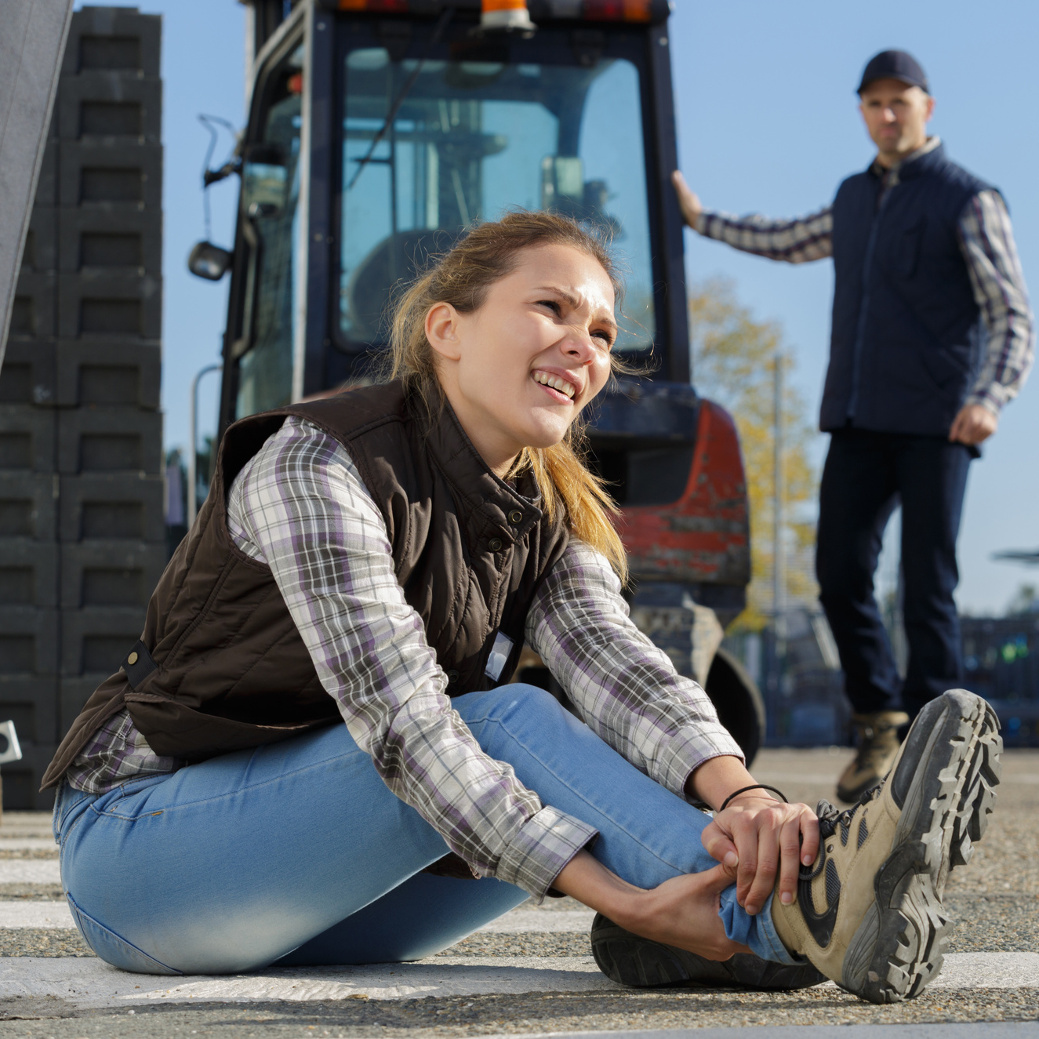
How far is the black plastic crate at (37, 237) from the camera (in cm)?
667.6
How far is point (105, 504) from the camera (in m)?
6.602
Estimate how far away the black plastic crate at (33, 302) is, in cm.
664.8
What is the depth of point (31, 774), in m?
6.484
